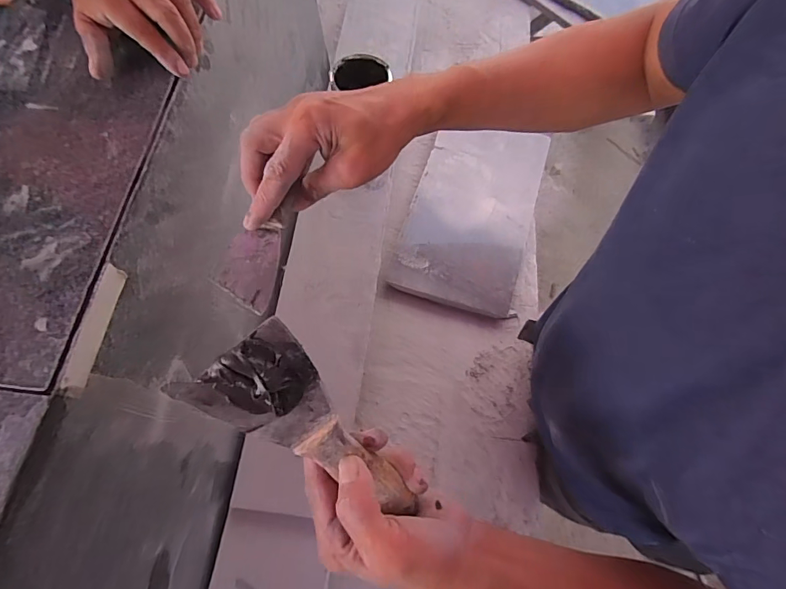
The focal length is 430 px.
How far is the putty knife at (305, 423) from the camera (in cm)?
27.7
